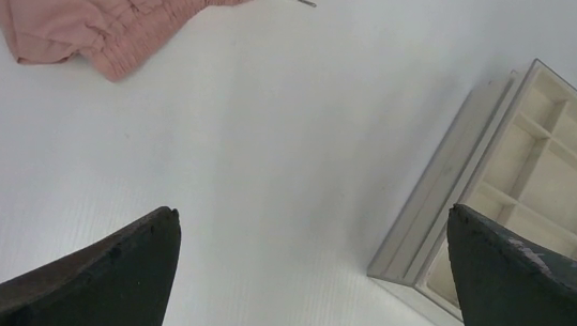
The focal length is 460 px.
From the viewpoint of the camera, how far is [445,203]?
381 millimetres

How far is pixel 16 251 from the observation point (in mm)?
385

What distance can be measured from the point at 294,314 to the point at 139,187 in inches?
7.03

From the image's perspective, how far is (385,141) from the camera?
1.516 feet

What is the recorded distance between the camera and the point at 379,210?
451mm

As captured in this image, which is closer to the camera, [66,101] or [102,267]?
[102,267]

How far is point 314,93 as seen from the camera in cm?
45.4

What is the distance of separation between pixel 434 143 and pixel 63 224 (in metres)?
0.35

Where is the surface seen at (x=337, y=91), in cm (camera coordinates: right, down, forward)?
(5.0, -7.2, 46.0)

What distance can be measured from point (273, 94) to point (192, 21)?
102 millimetres

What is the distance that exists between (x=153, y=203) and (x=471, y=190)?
0.883ft

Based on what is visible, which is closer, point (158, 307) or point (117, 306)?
point (117, 306)

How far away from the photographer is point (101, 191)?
40.4 centimetres

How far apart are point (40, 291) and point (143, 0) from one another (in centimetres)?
36.4

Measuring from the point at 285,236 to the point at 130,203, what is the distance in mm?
139

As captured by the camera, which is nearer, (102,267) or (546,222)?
(102,267)

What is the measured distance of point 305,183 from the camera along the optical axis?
0.44 m

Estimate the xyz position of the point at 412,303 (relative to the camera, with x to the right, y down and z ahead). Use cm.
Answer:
(11.6, 13.1, 42.6)

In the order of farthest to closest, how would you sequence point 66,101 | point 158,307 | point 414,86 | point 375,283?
1. point 414,86
2. point 375,283
3. point 66,101
4. point 158,307

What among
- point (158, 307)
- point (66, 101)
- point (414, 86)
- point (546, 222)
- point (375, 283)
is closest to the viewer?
point (158, 307)

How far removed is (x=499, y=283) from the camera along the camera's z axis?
10.4cm

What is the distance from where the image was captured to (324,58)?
0.46 metres

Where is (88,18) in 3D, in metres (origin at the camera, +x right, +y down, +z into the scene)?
(-0.161, -0.117, 0.381)
